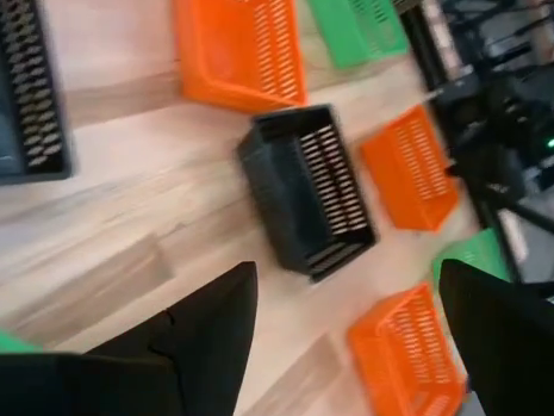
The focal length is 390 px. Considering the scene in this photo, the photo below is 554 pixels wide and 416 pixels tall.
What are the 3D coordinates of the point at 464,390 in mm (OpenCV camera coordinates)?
(234, 228, 458)

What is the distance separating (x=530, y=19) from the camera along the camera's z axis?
1.637 meters

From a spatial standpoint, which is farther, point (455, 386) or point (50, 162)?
point (455, 386)

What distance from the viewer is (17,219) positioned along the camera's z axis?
0.864ft

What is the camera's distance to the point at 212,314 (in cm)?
7.4

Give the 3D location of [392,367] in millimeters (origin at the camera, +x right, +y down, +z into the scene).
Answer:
(121, 167, 392)

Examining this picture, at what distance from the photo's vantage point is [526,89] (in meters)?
0.438

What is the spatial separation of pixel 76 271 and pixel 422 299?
0.374 m

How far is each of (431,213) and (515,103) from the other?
6.89 inches

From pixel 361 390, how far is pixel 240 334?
1.293 feet

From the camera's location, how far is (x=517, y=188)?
429 mm

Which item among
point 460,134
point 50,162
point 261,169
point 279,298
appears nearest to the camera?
point 50,162

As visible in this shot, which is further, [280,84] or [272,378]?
[280,84]

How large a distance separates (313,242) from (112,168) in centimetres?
21.3

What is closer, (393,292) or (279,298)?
(279,298)

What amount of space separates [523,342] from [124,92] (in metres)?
0.331

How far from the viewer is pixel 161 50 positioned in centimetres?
35.4

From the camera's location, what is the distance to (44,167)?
0.256 metres

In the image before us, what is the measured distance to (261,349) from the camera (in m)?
0.356

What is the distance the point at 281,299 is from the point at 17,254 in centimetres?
21.8

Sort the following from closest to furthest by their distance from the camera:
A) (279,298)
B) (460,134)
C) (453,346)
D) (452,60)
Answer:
1. (279,298)
2. (453,346)
3. (460,134)
4. (452,60)

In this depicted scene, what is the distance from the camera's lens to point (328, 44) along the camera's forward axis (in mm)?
509

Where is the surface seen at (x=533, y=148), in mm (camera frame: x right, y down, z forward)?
(295, -69, 416)
